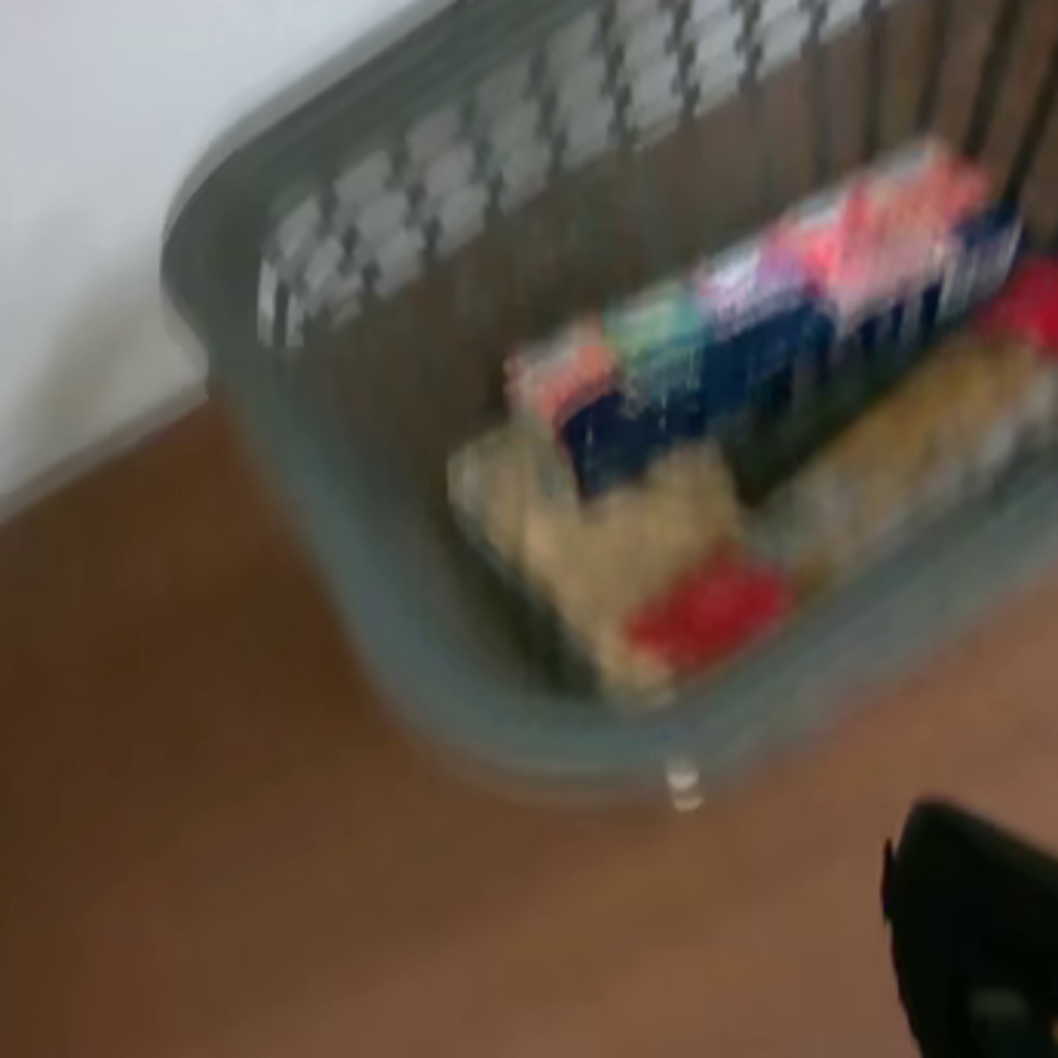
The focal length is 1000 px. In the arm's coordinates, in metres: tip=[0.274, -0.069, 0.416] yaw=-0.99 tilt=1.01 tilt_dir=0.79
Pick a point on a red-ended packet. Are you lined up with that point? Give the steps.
Red-ended packet: at (728, 599)
Going straight down, the gripper lands at: (700, 1028)
Gap right in the image ≈ 0.040 m
Gap up in the image ≈ 0.169 m
Image right, in the arm's axes = (cos(yaw), sin(yaw)) = (cos(-0.99), sin(-0.99)) = (0.549, -0.836)
Image up, in the arm's axes = (-sin(yaw), cos(yaw)) = (0.836, 0.549)
Move = gap right × image right + gap up × image up = 0.040 × (0.549, -0.836) + 0.169 × (0.836, 0.549) = (0.163, 0.059) m
New position = tip + move = (0.274, -0.069) + (0.163, 0.059) = (0.437, -0.010) m
Length of the move = √(0.163² + 0.059²) = 0.173 m
Lined up (within 0.02 m)? 0.173 ≥ 0.02, so no
